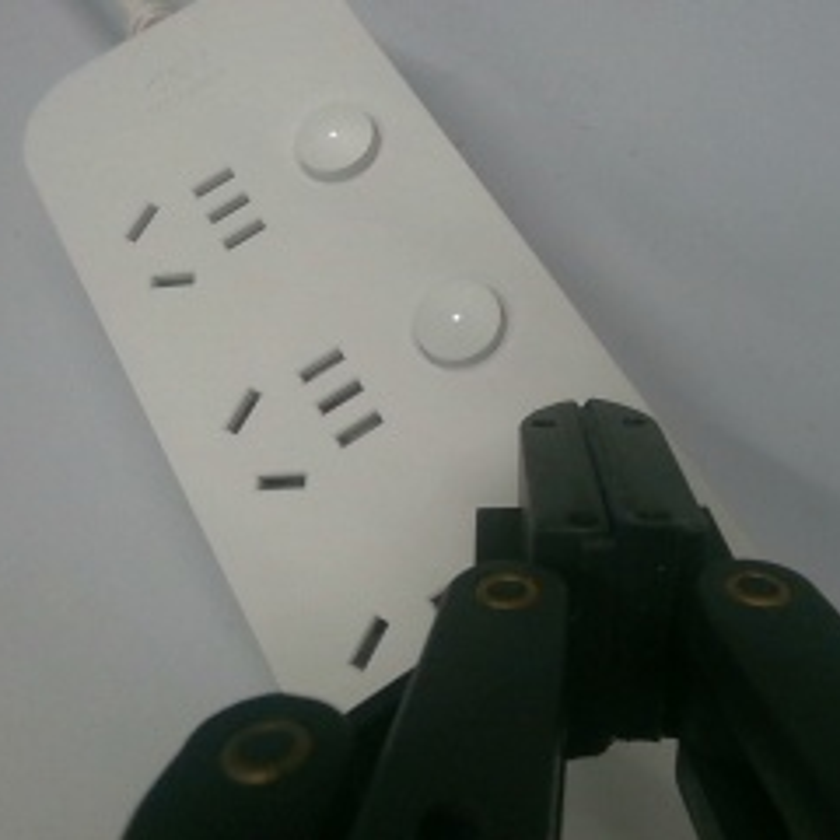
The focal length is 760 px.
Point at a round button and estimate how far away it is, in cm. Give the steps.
Position in the image: (460, 313)
Edge pixels: (414, 325), (502, 325)
Size in pixels = 502 − 414 = 88 px
True size ≈ 1.4 cm
Depth = focal length × true size / size in pixels = 760 × 1.4 / 88 = 12.1 cm
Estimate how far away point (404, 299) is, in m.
0.122
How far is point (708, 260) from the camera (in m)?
0.153
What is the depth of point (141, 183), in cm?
13.4
